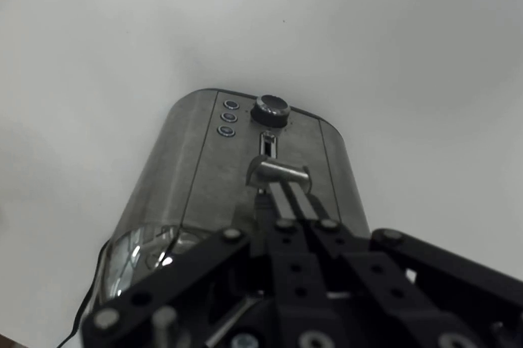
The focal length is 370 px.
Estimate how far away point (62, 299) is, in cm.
47.7
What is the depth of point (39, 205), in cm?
40.3
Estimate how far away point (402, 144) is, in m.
0.319
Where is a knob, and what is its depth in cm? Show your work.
Location: (271, 109)
Edges: (254, 107), (288, 115)
Size in the image = sqrt((288 - 254)^2 + (115 - 107)^2) = 35 px
True size ≈ 2.6 cm
Distance from the camera = focal length * true size / size in the image = 370 * 2.6 / 35 = 27.5 cm
